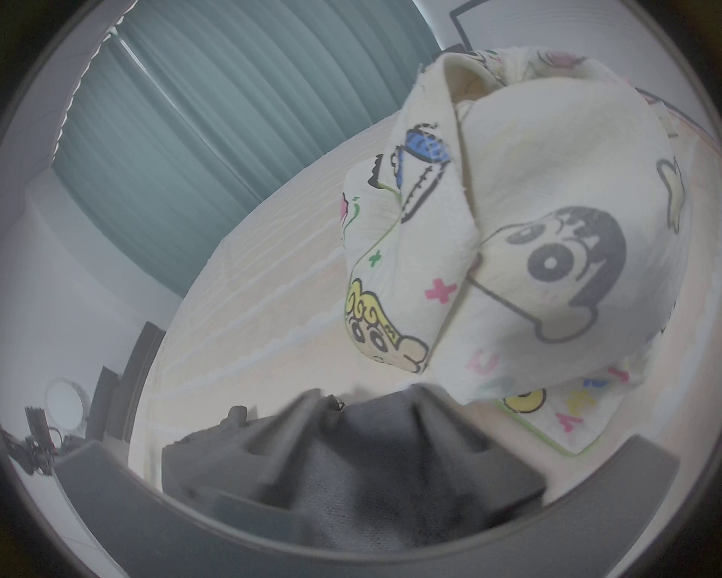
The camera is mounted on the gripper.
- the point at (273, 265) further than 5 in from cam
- Yep.
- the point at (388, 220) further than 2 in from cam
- Yep.
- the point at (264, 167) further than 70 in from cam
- Nope.
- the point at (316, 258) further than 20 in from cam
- Nope.
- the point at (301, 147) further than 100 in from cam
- Nope.
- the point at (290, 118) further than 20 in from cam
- Yep.
